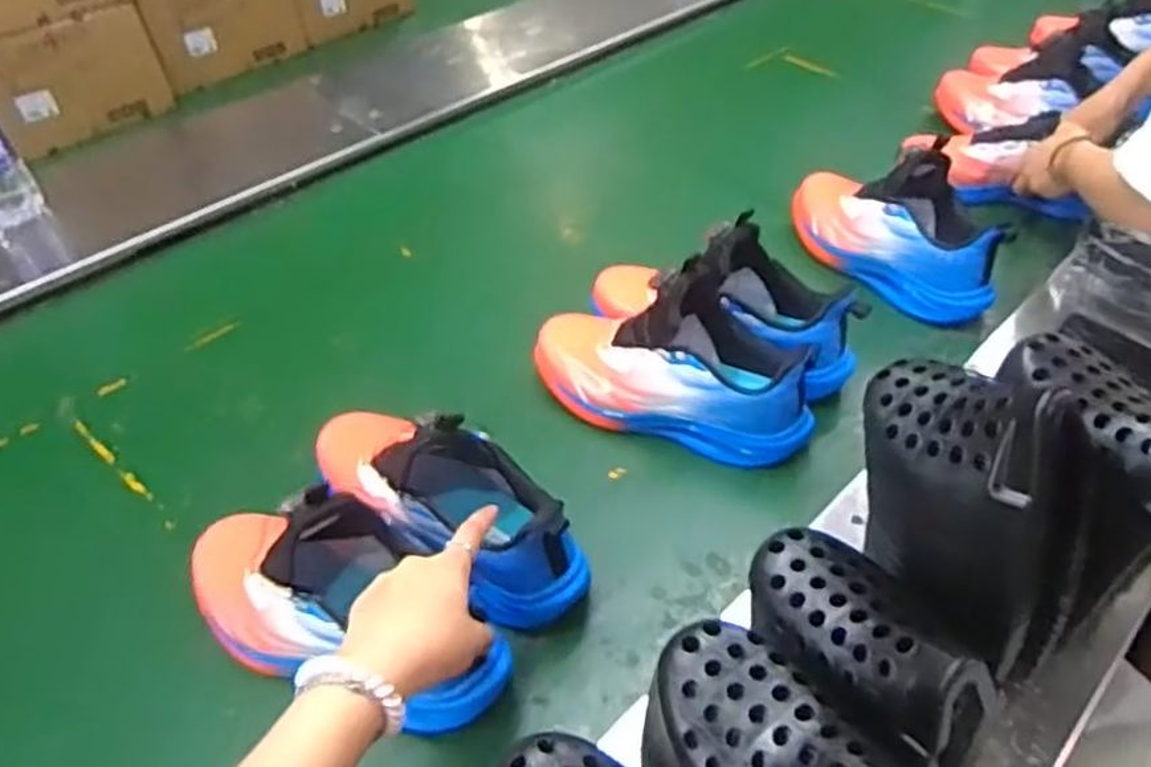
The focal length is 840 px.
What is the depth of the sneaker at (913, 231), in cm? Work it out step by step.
Edge pixels: (794, 230), (1009, 231)
Actual size across the view ~ 23.7 cm
Apparent size = sqrt((1009 - 794)**2 + (231 - 230)**2) = 215 px
Depth = focal length * actual size / apparent size = 840 * 23.7 / 215 = 92.6 cm
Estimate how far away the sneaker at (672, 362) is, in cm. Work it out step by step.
Edge pixels: (532, 357), (807, 357)
Actual size across the view ~ 25.3 cm
Apparent size = 807 - 532 = 275 px
Depth = focal length * actual size / apparent size = 840 * 25.3 / 275 = 77.3 cm
